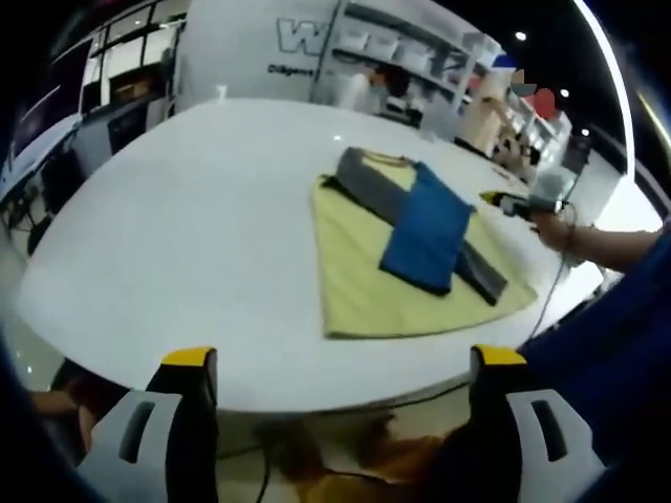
### I need the depth offset of point (412, 86) relative to point (269, 254), please.
Approximately 2.031 metres

### need distance the white desk at (189, 231) to the yellow template at (362, 289)
Approximately 0.200 metres

### Please tell me the depth of the white desk at (189, 231) as seen from the camera.
Approximately 0.209 metres

### quick check: point (364, 296) or point (225, 334) closer to cam?
Point (225, 334)

### Compared with point (231, 118), is the yellow template at (362, 289) closer to the camera?
Yes

### From the camera, how far is point (328, 347)?
Approximately 0.166 metres

### Distance, point (412, 86) to point (225, 334)?
Approximately 3.256 metres

